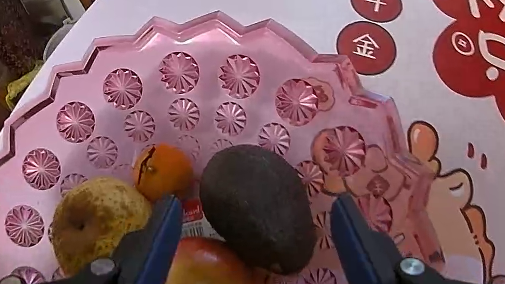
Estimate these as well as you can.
To bring the brown fruit at <97, 213> to the avocado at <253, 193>, should the robot move it toward the left or the right side of the image? Answer: Right
If the fingers spread to 9 cm, is the avocado narrow enough for them? (yes/no) Answer: Yes
